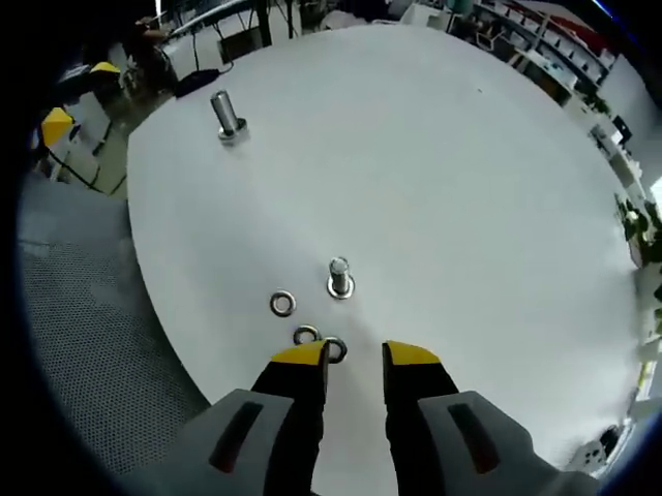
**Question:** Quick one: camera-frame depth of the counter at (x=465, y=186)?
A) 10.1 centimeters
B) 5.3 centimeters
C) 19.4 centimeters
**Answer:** C

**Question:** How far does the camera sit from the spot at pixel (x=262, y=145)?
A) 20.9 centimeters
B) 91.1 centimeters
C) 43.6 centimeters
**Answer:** A

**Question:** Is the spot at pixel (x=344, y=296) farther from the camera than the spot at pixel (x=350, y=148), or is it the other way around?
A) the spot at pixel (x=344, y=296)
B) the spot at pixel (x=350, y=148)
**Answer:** B

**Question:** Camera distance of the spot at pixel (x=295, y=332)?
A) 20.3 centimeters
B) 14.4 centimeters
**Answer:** B

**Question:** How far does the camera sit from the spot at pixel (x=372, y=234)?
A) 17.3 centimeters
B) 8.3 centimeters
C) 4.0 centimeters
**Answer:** A

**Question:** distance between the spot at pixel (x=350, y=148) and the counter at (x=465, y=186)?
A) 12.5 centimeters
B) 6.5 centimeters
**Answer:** A

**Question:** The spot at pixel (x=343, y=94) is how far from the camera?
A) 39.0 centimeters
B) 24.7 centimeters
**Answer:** B

